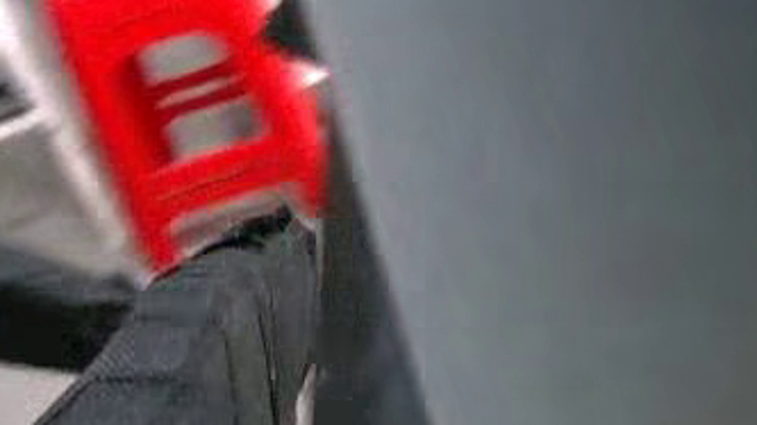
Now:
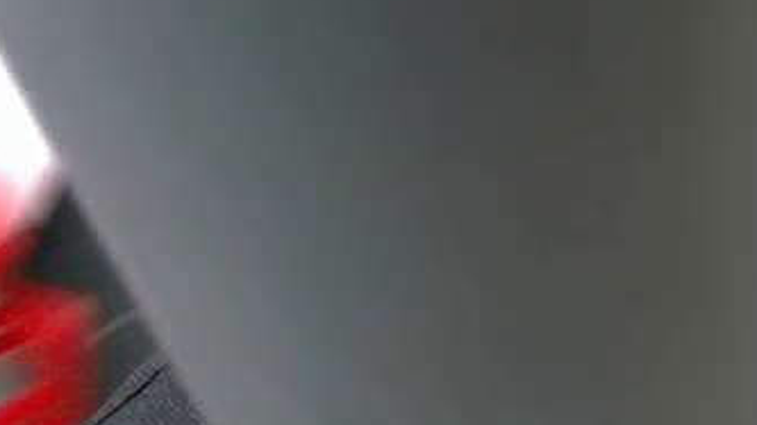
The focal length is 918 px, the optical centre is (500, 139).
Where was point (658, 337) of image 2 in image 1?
out of view
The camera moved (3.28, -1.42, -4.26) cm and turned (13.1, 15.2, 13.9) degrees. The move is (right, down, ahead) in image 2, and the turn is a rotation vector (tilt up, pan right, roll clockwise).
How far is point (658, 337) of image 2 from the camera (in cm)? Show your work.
Match in image 1: out of view, so can't triangulate
Depth ≈ 4.7 cm
